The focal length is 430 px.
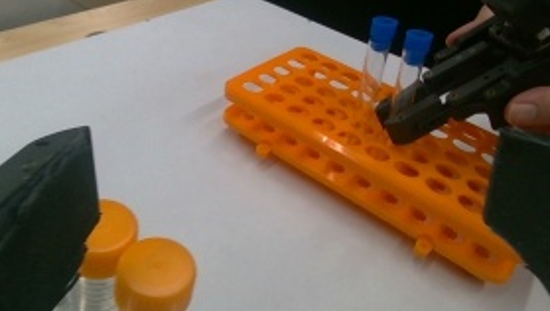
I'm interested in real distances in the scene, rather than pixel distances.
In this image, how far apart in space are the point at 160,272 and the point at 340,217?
0.735 feet

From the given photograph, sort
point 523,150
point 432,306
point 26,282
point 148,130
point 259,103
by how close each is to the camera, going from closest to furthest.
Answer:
point 26,282 < point 523,150 < point 432,306 < point 259,103 < point 148,130

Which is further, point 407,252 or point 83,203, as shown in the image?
point 407,252

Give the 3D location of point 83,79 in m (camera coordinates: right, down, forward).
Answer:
(-0.183, -0.072, 0.392)

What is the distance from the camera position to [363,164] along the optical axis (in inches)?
11.72

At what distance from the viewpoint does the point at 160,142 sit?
343mm

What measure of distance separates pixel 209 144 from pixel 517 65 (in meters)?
0.226

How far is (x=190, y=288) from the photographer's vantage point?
112 millimetres

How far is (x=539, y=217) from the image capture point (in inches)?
3.38

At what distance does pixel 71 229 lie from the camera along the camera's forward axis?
3.04 inches

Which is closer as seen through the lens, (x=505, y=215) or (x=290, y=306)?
(x=505, y=215)

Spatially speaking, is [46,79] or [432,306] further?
[46,79]

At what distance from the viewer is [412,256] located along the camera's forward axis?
303 millimetres

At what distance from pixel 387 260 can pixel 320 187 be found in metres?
0.074

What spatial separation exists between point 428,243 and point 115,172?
22.5 centimetres

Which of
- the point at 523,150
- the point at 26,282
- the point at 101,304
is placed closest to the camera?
the point at 26,282

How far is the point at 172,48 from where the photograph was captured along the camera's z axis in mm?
472

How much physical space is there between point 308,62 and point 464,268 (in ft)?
0.708

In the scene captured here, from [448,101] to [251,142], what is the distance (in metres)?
0.158

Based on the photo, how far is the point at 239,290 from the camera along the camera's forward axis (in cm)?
25.6

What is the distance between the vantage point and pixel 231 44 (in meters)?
0.507

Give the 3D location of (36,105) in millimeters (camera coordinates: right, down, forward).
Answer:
(-204, -43, 349)

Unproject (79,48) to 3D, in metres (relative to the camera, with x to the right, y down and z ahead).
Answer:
(-0.208, -0.115, 0.436)
